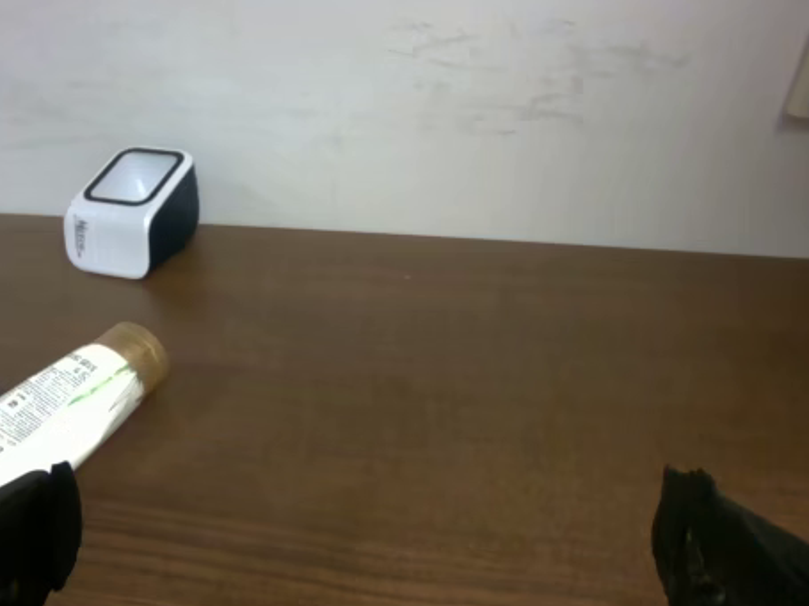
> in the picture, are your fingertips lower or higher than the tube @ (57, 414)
lower
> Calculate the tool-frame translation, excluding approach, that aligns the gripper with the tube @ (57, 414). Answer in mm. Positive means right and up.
-160, -117
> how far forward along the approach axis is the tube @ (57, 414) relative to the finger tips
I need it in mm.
184
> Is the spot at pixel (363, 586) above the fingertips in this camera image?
no
